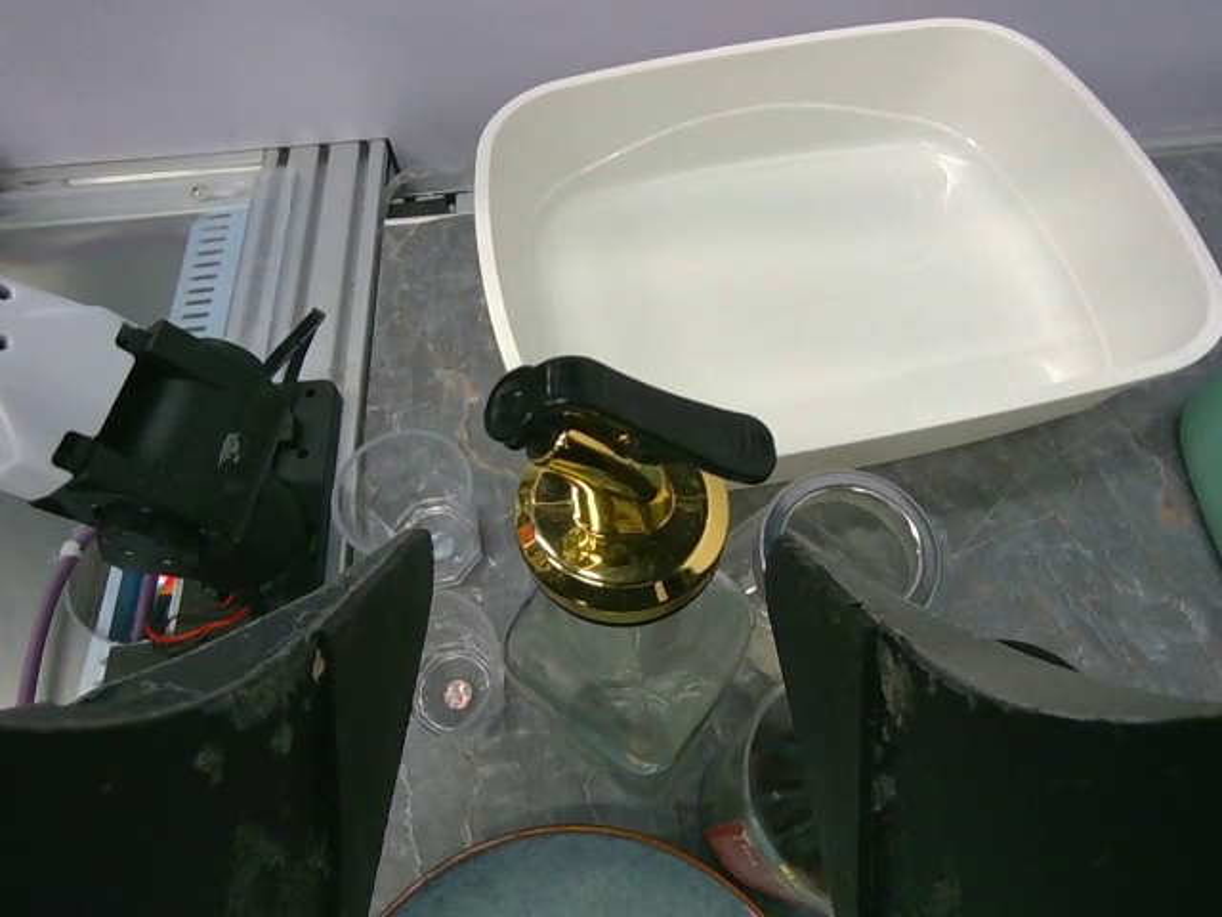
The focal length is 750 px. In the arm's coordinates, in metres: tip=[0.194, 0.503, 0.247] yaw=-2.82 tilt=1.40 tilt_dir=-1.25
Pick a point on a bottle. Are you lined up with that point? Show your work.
Bottle: pixel (575, 411)
Where the gripper would land if lowered vertically: (596, 551)
Offset right in the picture ~ -0.002 m
Offset up in the picture ~ -0.008 m, ignoring height (the point only appears above the landing spot because of the viewpoint)
Picture right, in the arm's axes = (cos(yaw), sin(yaw)) = (cos(-2.82), sin(-2.82)) = (-0.949, -0.316)
Picture up, in the arm's axes = (-sin(yaw), cos(yaw)) = (0.316, -0.949)
Move = offset right * picture right + offset up * picture up = -0.002 * (-0.949, -0.316) + (-0.008) * (0.316, -0.949) = (-0.001, 0.008) m
Goal = tip + move = (0.194, 0.503) + (-0.001, 0.008) = (0.193, 0.511) m
Length of the move = sqrt((-0.001)**2 + 0.008**2) = 0.008 m
Lined up (within 0.02 m)? 0.008 < 0.02, so yes
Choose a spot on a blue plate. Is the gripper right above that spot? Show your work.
Blue plate: pixel (575, 870)
Where the gripper would land if lowered vertically: (596, 551)
Offset right in the picture ~ -0.015 m
Offset up in the picture ~ -0.053 m
Picture right, in the arm's axes = (cos(yaw), sin(yaw)) = (cos(-2.82), sin(-2.82)) = (-0.949, -0.316)
Picture up, in the arm's axes = (-sin(yaw), cos(yaw)) = (0.316, -0.949)
Move = offset right * picture right + offset up * picture up = -0.015 * (-0.949, -0.316) + (-0.053) * (0.316, -0.949) = (-0.003, 0.055) m
Goal = tip + move = (0.194, 0.503) + (-0.003, 0.055) = (0.191, 0.558) m
Length of the move = sqrt((-0.003)**2 + 0.055**2) = 0.055 m
Lined up (within 0.02 m)? 0.055 >= 0.02, so no
